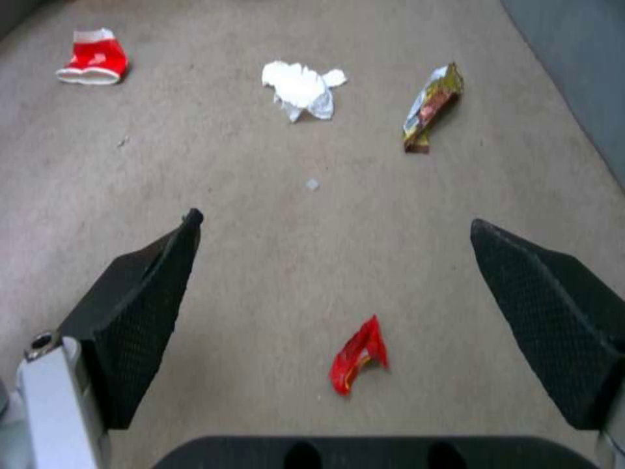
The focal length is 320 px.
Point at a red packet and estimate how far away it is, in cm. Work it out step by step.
Location: (359, 354)
Endpoints: (329, 376), (382, 340)
Span in pixels = √((382 - 329)² + (376 - 340)²) = 64 px
Physical span ≈ 6.3 cm
Distance from the camera = focal length × physical span / span in pixels = 320 × 6.3 / 64 = 31.5 cm
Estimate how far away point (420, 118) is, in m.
0.532
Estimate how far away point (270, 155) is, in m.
0.545
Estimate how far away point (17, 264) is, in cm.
45.6
